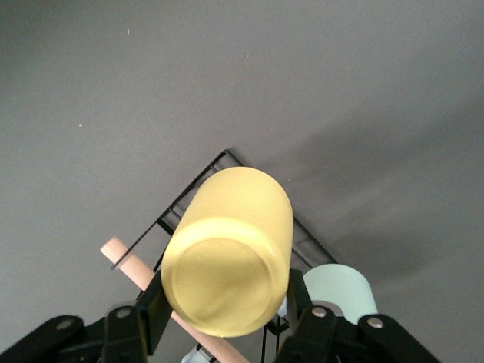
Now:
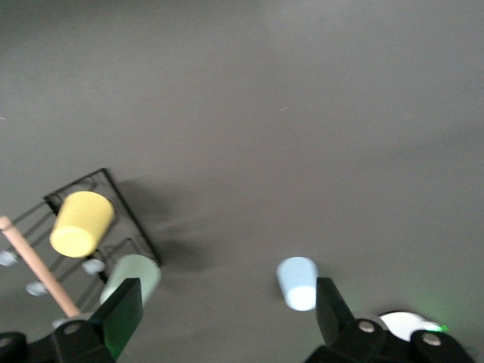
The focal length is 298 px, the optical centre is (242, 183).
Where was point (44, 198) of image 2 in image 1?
[157, 220]
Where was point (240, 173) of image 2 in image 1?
[449, 80]
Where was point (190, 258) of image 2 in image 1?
[390, 255]
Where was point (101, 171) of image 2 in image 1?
[224, 154]
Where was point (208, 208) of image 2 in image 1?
[404, 160]
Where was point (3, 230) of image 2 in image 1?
[118, 264]
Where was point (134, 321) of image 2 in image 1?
on the gripper
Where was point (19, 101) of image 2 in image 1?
[94, 93]
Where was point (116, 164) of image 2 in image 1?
[241, 139]
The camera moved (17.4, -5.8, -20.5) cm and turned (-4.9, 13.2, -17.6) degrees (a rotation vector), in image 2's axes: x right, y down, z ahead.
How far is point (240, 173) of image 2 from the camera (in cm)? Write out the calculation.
In image 1: (449, 80)
Lens distortion: small
Corrected for the turn = (449, 80) rotated by (4.9, -13.2, 17.6) degrees = (386, 118)
Disparity in x = 386 − 240 = 146 px
Pixels from centre = 386 − 242 = 144 px
Depth = (focal length × move right − pixels from centre × move ahead) / disparity = (298 × 17.4 − 144 × (-20.5)) / 146 = (5185.2 − (-2952)) / 146 = 8137.2 / 146 = 55.7 cm
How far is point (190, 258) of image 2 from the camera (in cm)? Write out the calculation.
In image 1: (390, 255)
Lens distortion: small
Corrected for the turn = (390, 255) rotated by (4.9, -13.2, 17.6) degrees = (289, 252)
Disparity in x = 289 − 190 = 99 px
Pixels from centre = 289 − 242 = 47 px
Depth = (focal length × move right − pixels from centre × move ahead) / disparity = (298 × 17.4 − 47 × (-20.5)) / 99 = (5185.2 − (-963.5)) / 99 = 6148.7 / 99 = 62.1 cm
